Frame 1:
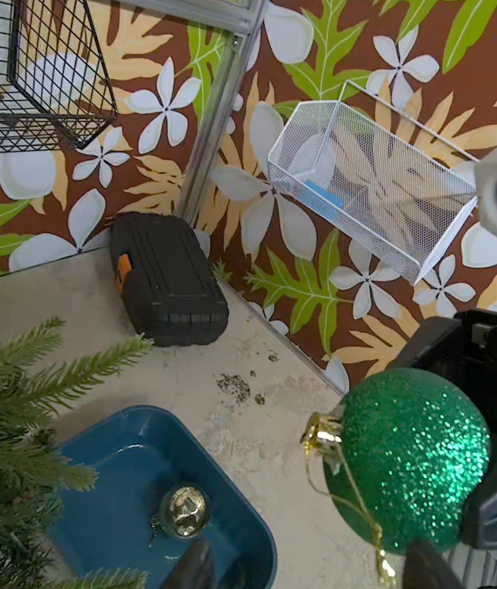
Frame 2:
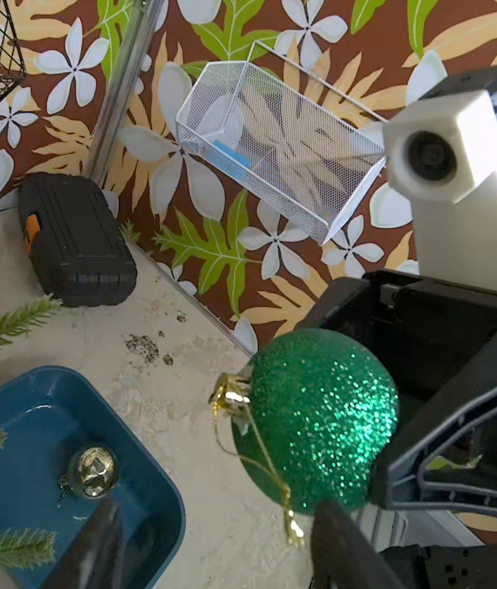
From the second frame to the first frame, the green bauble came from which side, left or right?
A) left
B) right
A) left
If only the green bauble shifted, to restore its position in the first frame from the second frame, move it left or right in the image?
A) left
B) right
B) right
